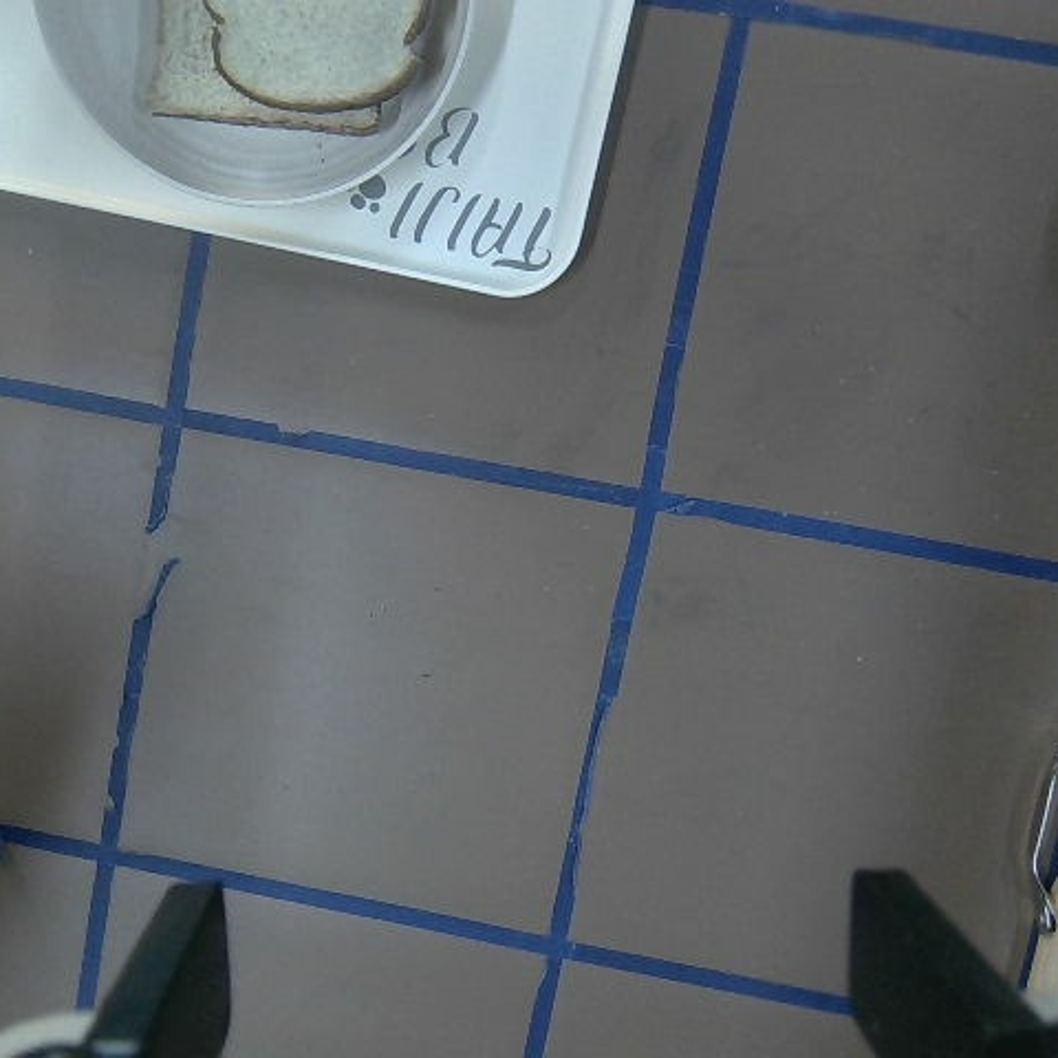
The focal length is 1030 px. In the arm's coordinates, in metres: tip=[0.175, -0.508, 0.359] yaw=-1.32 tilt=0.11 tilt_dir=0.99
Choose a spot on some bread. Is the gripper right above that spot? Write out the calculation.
Bread: at (316, 56)
Spot straight below the gripper: (537, 620)
Offset right in the picture ≈ -0.096 m
Offset up in the picture ≈ 0.273 m
Picture right, in the arm's axes = (cos(yaw), sin(yaw)) = (cos(-1.32), sin(-1.32)) = (0.248, -0.969)
Picture up, in the arm's axes = (-sin(yaw), cos(yaw)) = (0.969, 0.248)
Move = offset right × picture right + offset up × picture up = -0.096 × (0.248, -0.969) + 0.273 × (0.969, 0.248) = (0.241, 0.161) m
Target = tip + move = (0.175, -0.508) + (0.241, 0.161) = (0.416, -0.347) m
Distance to move = √(0.241² + 0.161²) = 0.290 m
Lined up (within 0.02 m)? 0.290 ≥ 0.02, so no
